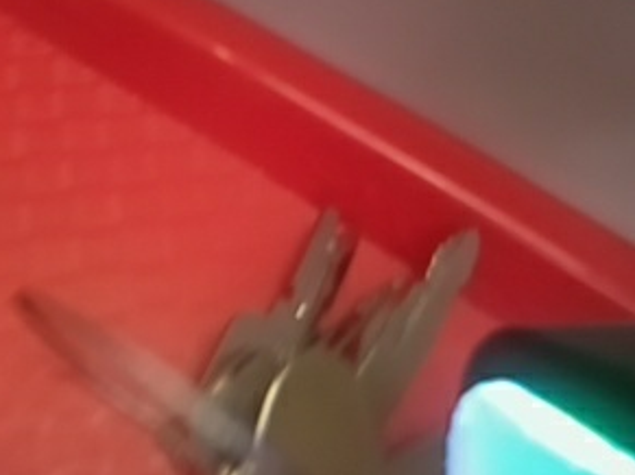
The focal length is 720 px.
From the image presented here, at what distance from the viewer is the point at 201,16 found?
13.8 centimetres

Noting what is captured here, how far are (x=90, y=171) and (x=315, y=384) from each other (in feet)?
0.190

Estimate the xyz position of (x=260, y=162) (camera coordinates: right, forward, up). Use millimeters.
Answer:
(-11, 143, 15)

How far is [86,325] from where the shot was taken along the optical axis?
122 millimetres

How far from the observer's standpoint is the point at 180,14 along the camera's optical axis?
137mm

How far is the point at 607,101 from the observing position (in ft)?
0.417

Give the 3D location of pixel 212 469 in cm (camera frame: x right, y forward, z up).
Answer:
(-1.6, 11.2, -3.6)

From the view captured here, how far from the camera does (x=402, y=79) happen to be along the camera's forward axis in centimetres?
13.8

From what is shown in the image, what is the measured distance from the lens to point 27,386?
0.115m

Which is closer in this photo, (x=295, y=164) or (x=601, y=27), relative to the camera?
(x=601, y=27)

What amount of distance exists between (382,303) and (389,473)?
0.028 meters

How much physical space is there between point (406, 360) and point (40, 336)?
0.208 feet

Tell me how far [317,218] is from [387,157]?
1.8 cm

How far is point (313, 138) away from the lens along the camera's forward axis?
0.138m

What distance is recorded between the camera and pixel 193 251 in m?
0.133

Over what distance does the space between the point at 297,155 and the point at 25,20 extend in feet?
0.213

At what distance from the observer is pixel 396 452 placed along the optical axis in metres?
0.125

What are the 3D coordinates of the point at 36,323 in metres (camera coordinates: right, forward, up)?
(-0.048, 0.119, -0.015)

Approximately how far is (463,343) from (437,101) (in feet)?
0.147

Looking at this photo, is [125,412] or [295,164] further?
[295,164]
